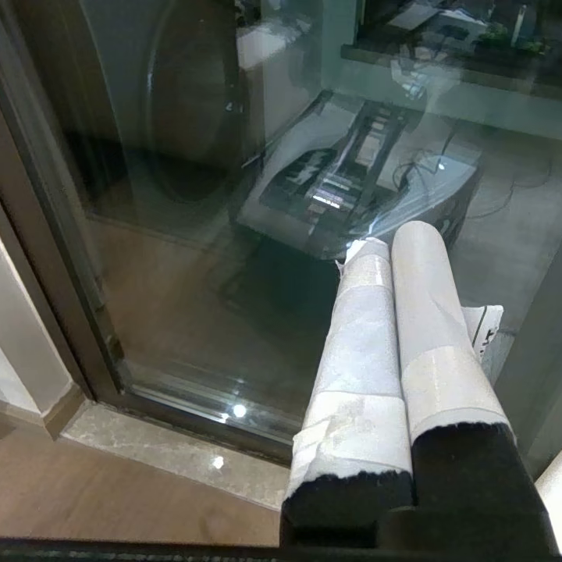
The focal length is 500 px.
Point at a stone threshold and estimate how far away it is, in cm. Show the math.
Location: (159, 449)
Opposite edges: (170, 471), (183, 434)
Apparent size = sqrt((183 - 170)^2 + (471 - 434)^2) = 39 px
Real size: about 7.3 cm
Depth = focal length * real size / apparent size = 500 * 7.3 / 39 = 93.6 cm
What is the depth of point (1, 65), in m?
0.571
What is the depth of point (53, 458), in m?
0.968
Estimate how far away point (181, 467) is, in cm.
95.3
